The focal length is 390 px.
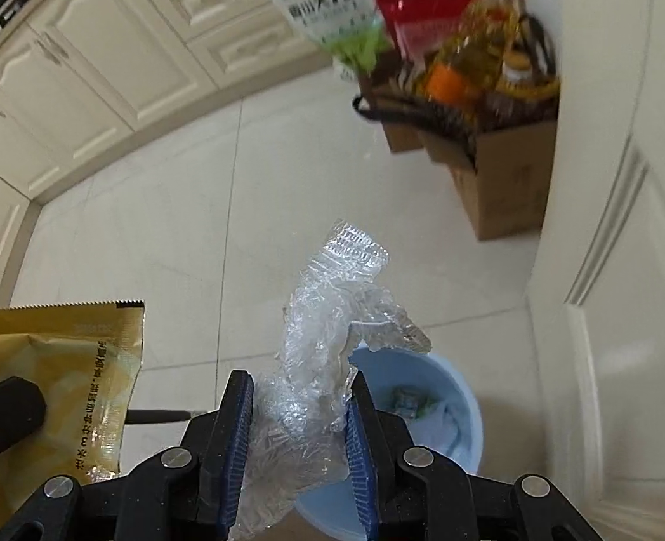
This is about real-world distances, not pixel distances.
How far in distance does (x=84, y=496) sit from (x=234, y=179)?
1.110m

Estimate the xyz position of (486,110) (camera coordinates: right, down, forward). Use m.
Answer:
(0.249, -0.253, 0.554)

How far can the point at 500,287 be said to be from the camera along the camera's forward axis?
705 millimetres

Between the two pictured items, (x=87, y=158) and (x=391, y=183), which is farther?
(x=87, y=158)

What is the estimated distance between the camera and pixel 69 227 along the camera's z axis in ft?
4.456

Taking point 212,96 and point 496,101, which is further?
point 212,96

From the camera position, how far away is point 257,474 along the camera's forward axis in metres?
0.104

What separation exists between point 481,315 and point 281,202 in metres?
0.566

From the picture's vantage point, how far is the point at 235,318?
2.857 feet

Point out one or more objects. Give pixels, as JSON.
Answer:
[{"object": "blue bin", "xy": [449, 417]}]

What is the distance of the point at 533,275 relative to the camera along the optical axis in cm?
59.1

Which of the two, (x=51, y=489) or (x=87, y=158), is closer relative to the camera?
(x=51, y=489)

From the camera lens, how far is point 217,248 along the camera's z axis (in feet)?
3.245

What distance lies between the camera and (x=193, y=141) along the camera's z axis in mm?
1274

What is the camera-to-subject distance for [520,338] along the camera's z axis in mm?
648

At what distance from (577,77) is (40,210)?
2.160m

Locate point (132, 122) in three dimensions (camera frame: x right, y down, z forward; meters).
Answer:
(-0.748, -0.581, 1.282)

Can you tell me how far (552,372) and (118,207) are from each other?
139.9 cm
